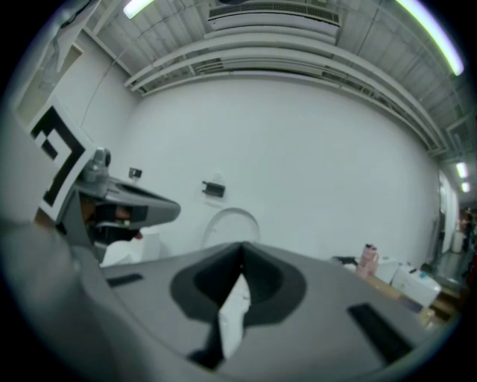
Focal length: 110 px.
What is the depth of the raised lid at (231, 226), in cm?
69.9
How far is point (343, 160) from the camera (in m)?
0.779
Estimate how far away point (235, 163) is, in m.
0.935
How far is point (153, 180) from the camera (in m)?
1.078
